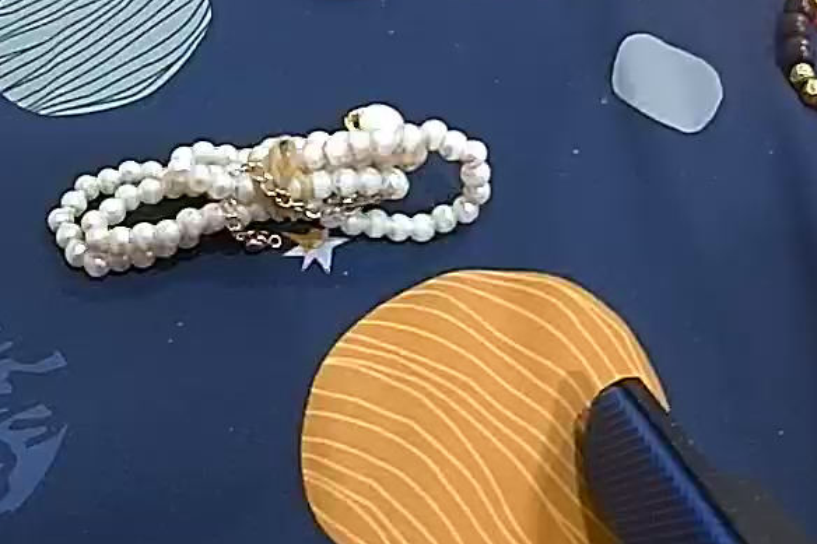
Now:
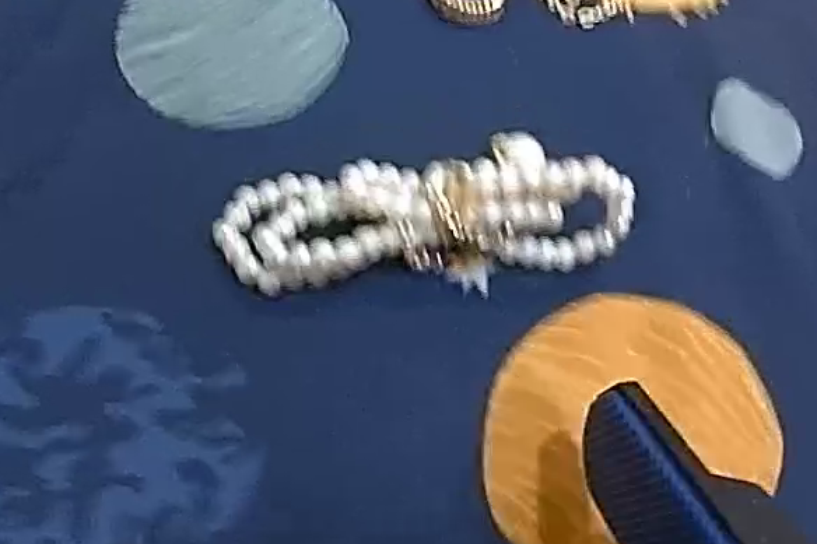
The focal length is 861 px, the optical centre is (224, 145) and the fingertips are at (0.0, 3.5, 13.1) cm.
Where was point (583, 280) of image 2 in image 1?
[443, 251]
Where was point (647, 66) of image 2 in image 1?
[542, 23]
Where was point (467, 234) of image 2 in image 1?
[298, 207]
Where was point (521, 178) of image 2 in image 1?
[348, 145]
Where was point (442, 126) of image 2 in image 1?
[304, 102]
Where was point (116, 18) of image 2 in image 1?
out of view
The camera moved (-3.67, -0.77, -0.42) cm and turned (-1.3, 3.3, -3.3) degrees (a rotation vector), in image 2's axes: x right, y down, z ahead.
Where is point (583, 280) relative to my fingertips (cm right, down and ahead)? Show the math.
In image 1: (443, 251)
Lens distortion: too large to triangulate
Estimated depth ≈ 13.9 cm
Right of the camera ≈ 6.2 cm
Down from the camera ≈ 2.3 cm
From the fingertips = (right, down, depth) - fingertips = (6.2, 2.3, 13.9) - (0.0, 3.5, 13.1) = (6.2, -1.2, 0.8) cm
Between the fingers? no
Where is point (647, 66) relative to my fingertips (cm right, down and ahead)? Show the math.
In image 1: (542, 23)
Lens distortion: too large to triangulate
Estimated depth ≈ 17.2 cm
Right of the camera ≈ 9.2 cm
Down from the camera ≈ -1.7 cm
From the fingertips = (right, down, depth) - fingertips = (9.2, -1.7, 17.2) - (0.0, 3.5, 13.1) = (9.2, -5.2, 4.1) cm
Between the fingers? no
